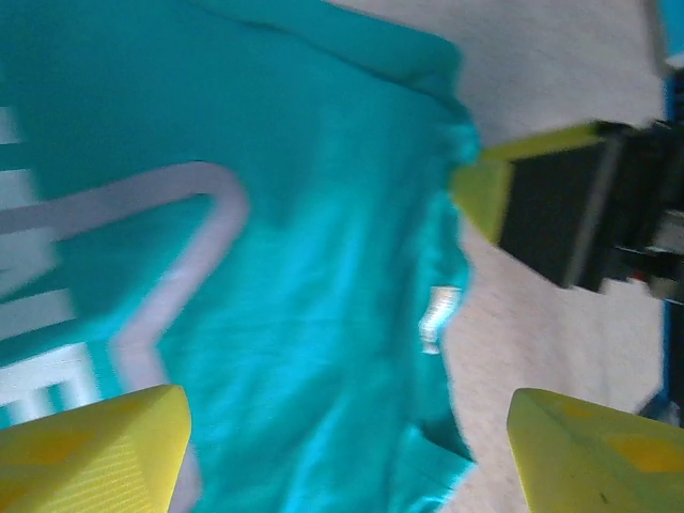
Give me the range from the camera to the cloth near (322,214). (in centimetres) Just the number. 17.9
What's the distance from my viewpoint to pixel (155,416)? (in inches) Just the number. 3.1
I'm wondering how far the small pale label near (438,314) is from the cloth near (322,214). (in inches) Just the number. 3.6
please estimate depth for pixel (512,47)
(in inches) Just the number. 12.2
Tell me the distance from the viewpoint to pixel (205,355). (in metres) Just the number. 0.156
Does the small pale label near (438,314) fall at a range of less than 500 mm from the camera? yep
